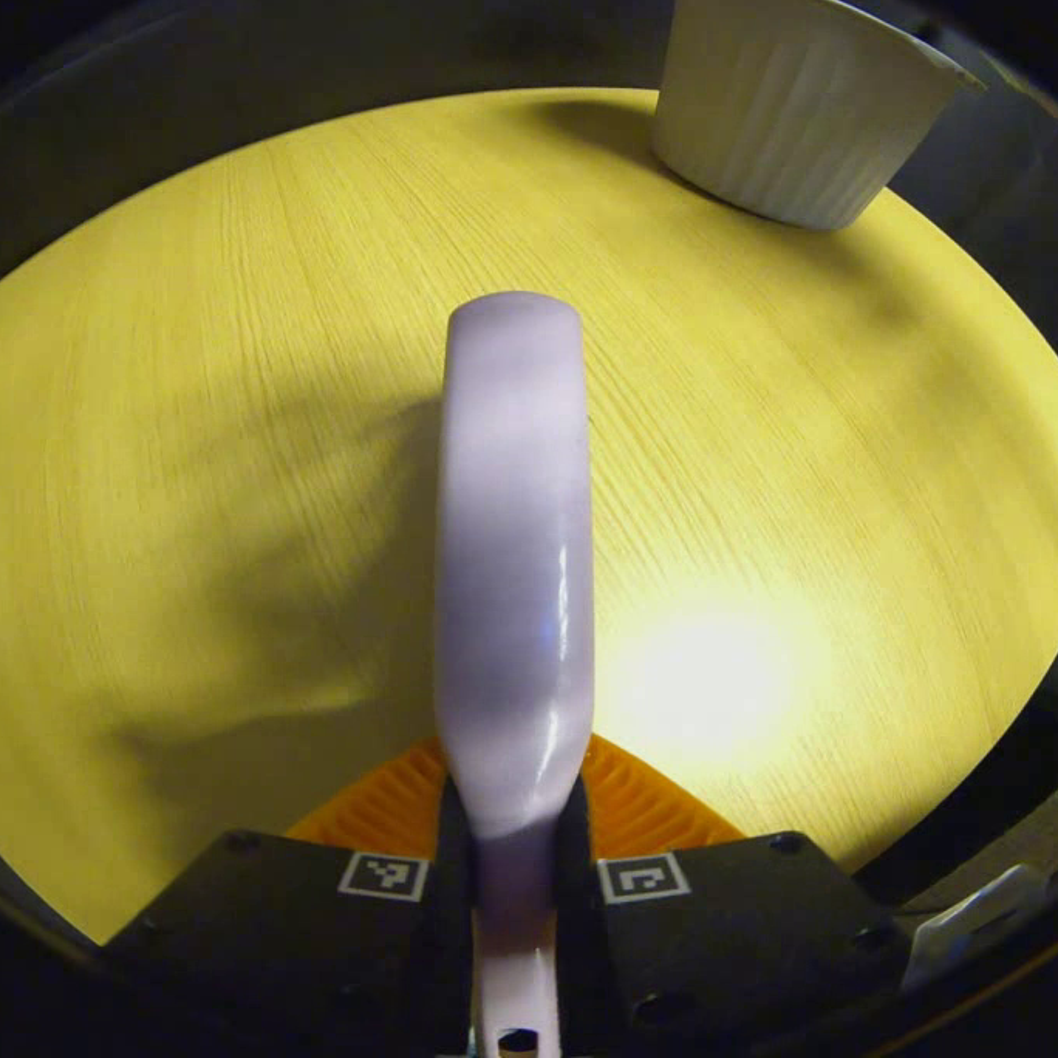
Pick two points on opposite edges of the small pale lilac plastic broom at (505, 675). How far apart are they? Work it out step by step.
Actual size: about 3.5 cm
Opposite edges: (435, 675), (593, 675)
Size in the image = 593 - 435 = 158 px
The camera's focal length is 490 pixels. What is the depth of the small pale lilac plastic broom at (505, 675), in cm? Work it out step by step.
Distance = focal length * actual size / size in the image = 490 * 3.5 / 158 = 10.9 cm
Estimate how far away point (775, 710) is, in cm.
16.0
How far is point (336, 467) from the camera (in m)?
0.177
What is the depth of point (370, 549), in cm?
16.9
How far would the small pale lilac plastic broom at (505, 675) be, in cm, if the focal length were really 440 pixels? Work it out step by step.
Distance = focal length * actual size / size in the image = 440 * 3.5 / 158 = 9.7 cm
